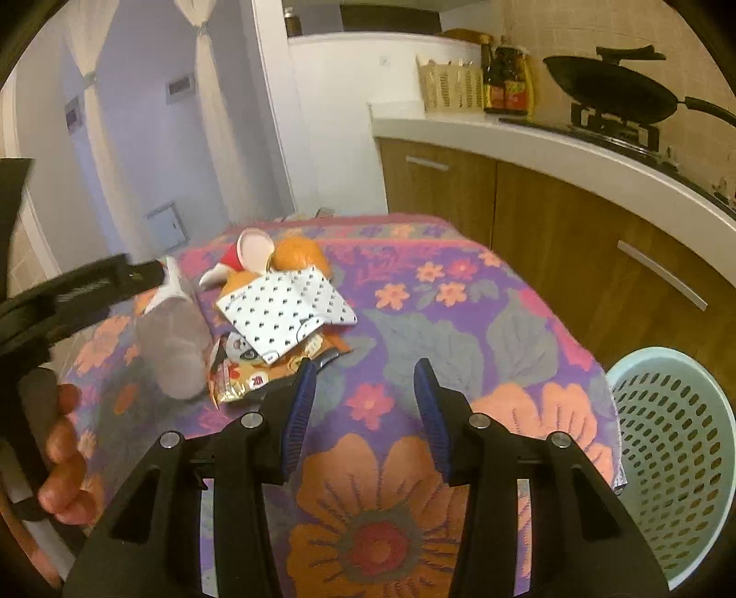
### I want to know how far the wrapper located at [243, 376] is from the camera.
6.2 inches

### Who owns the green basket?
The photo can't show who owns the basket.

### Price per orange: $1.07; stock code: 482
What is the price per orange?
$1.07

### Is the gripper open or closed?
The gripper is open, with a gap between its fingers.

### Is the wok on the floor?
No, the wok is up on the stove.

### What's the distance to the point at [441, 256] from the camera position?
10.5 inches

### closest to cam between the point at [513, 294] and the point at [502, 246]?
The point at [513, 294]

### From this vantage point, how far off is the point at [417, 291]?
9.2 inches

